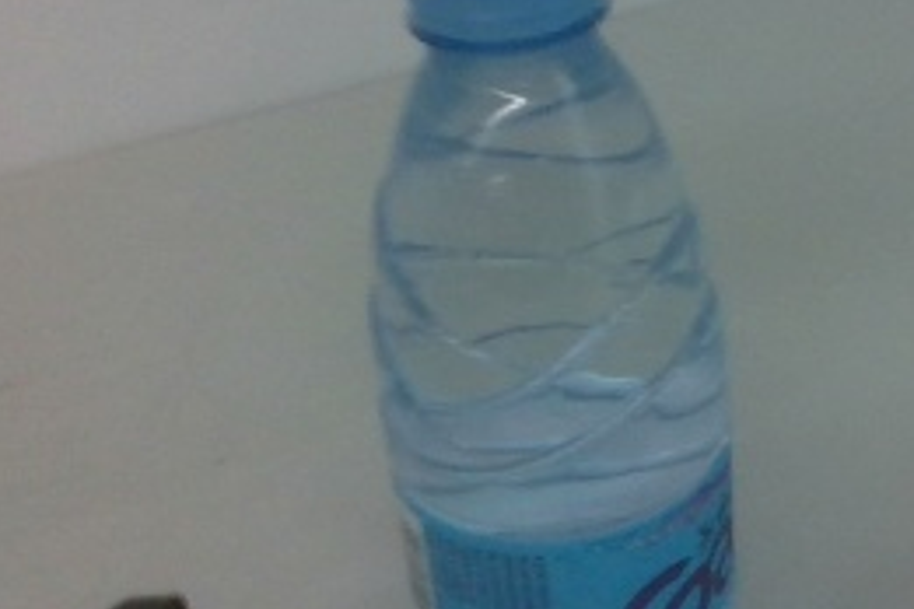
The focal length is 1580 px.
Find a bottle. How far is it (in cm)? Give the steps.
Pixel: (555, 530)
Edge pixels: (377, 340), (714, 301)
Size in the image = sqrt((714 - 377)^2 + (340 - 301)^2) = 339 px
Actual size ≈ 6.1 cm
Depth = focal length * actual size / size in the image = 1580 * 6.1 / 339 = 28.4 cm
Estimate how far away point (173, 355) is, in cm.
46.7
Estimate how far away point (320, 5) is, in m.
0.558
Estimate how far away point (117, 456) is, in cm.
42.9
